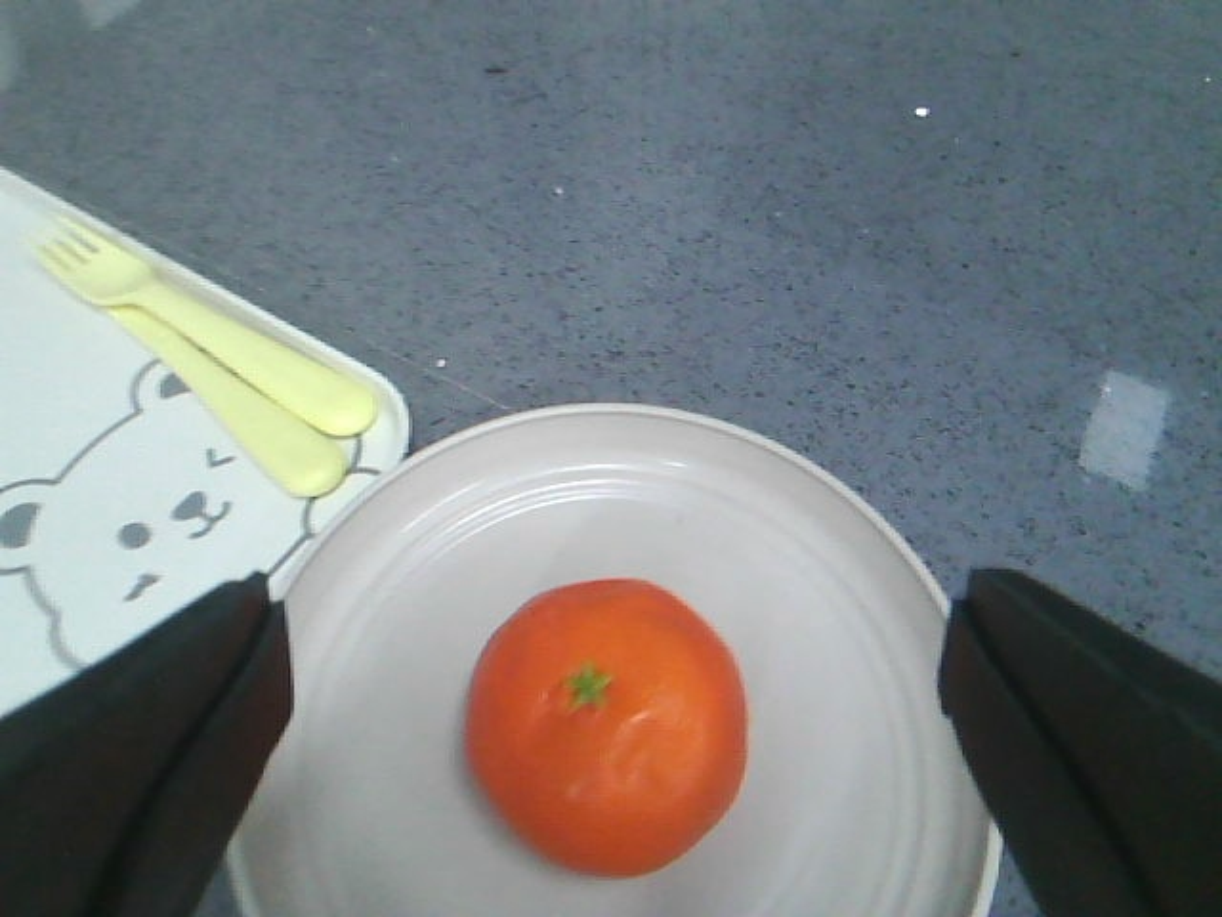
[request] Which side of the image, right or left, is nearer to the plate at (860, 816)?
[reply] right
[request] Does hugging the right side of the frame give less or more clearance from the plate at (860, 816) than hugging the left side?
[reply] less
